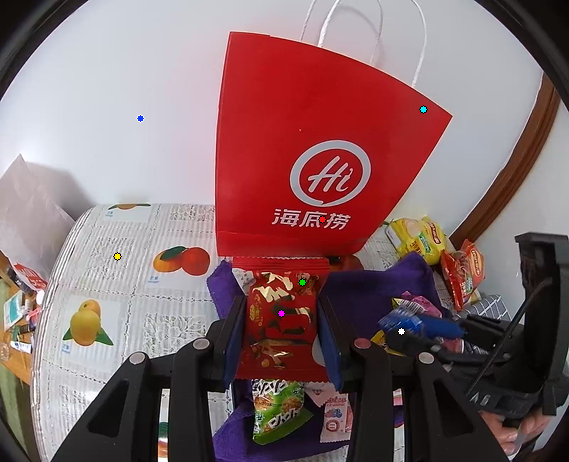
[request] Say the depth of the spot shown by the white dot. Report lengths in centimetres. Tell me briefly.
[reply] 14.4 cm from the camera.
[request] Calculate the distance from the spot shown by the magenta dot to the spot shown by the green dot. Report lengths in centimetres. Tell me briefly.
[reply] Estimated: 1.9 cm.
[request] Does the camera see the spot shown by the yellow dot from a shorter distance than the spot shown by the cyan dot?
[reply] no
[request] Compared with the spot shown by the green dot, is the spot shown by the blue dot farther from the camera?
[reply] yes
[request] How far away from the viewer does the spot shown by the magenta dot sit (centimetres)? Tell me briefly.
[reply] About 10.1 cm.
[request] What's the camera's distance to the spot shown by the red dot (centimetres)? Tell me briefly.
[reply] It's 25.8 cm away.
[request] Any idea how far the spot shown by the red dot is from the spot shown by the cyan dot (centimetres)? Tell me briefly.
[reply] ~17.3 cm
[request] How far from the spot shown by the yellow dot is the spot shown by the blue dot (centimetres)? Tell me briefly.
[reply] roughly 20.0 cm
